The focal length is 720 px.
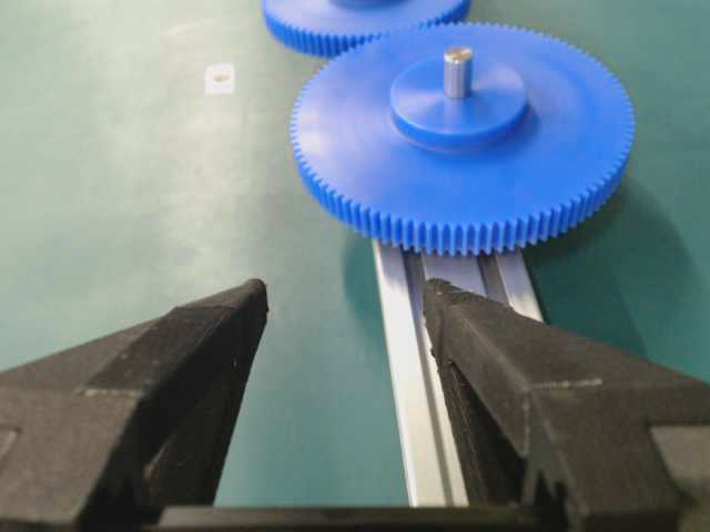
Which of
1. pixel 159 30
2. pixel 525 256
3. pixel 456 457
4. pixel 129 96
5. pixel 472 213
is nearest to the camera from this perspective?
pixel 456 457

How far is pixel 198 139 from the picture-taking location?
420 mm

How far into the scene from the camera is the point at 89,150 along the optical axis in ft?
1.384

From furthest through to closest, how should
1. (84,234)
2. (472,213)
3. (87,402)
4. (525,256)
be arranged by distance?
(84,234) → (525,256) → (472,213) → (87,402)

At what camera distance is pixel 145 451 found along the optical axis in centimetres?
8.8

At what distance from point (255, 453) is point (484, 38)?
232 millimetres

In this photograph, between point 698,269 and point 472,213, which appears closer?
point 472,213

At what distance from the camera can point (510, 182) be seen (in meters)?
0.292

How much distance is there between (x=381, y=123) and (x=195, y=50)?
0.219m

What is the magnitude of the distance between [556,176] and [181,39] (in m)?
0.314

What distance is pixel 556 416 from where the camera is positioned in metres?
0.084

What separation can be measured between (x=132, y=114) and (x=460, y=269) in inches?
9.42

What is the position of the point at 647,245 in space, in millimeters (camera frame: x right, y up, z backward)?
(138, 14, -334)

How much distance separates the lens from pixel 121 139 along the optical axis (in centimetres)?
42.7

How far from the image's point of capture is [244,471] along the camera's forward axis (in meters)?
0.274

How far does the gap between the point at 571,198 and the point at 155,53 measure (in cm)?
32.5

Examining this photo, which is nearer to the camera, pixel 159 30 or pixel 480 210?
pixel 480 210

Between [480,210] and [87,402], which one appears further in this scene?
[480,210]

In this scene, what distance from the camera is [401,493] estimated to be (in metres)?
0.262

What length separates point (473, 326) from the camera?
0.118 meters

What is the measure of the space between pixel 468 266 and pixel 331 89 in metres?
0.107

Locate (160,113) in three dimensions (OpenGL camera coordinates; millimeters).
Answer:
(-116, 100, -441)

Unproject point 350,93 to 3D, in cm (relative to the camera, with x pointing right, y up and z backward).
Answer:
(0.0, 8.6, -34.0)
